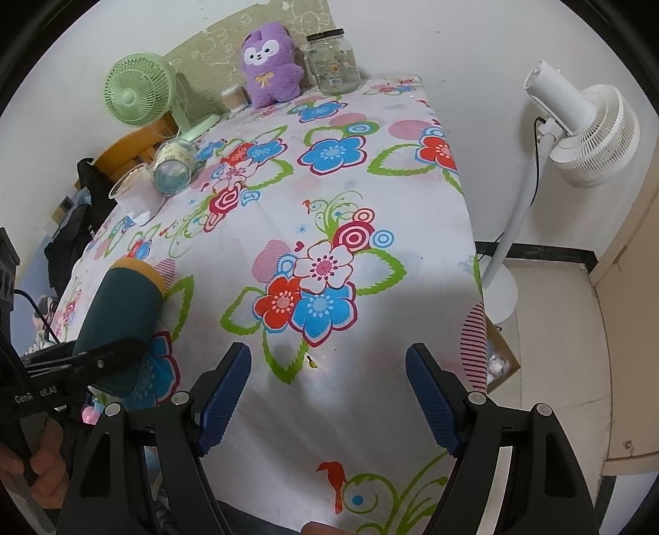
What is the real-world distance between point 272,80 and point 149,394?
1.911 feet

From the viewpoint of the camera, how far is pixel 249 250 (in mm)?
201

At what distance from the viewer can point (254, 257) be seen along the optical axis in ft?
0.638

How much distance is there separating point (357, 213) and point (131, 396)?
246mm

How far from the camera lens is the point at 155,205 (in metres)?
0.307

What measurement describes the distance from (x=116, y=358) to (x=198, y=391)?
9.7cm

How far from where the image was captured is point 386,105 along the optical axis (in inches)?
12.32

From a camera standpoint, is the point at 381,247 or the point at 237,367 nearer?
the point at 237,367

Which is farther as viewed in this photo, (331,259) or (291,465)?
(331,259)

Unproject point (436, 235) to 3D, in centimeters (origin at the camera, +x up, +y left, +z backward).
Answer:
(3.1, -7.5, -16.2)

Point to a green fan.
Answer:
[136,90]

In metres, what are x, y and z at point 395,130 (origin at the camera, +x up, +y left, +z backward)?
(0.181, -0.081, -0.259)

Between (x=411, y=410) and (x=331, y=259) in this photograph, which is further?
(x=331, y=259)

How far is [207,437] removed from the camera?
2.46 inches

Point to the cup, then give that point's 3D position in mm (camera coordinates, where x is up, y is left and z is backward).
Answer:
[120,312], at (-24, 155, -141)

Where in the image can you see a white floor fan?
(584, 127)

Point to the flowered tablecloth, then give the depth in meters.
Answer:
(329, 214), 0.198 meters

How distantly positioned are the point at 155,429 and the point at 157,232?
0.303 m

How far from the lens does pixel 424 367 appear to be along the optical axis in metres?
0.091

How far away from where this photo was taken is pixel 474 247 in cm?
15.1

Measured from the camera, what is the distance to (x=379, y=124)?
0.908 feet
